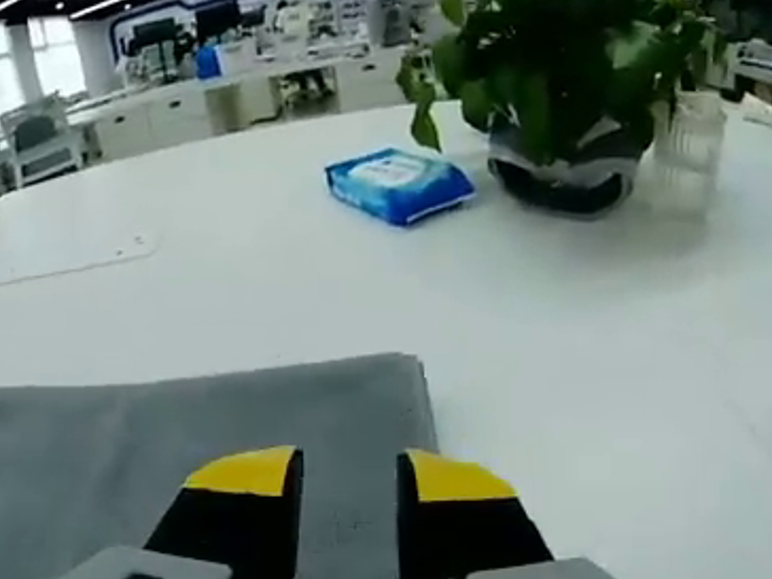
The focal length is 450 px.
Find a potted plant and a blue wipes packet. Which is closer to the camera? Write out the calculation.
Potted plant: at (569, 49), depth ≈ 34.6 cm
Blue wipes packet: at (399, 187), depth ≈ 48.2 cm
Comparison: 34.6 < 48.2
Answer: potted plant
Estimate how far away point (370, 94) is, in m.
2.448
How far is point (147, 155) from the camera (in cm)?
101.6
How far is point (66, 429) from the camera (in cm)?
26.0
